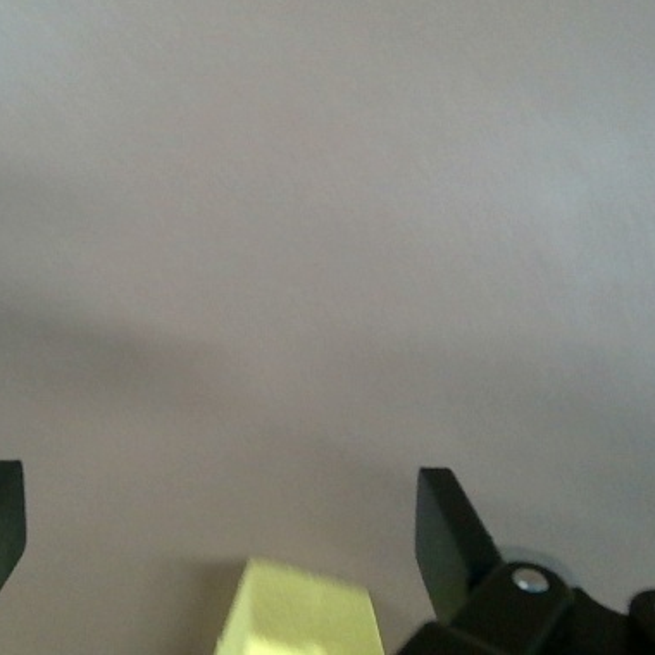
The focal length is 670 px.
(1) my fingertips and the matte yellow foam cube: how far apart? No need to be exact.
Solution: 6 in.
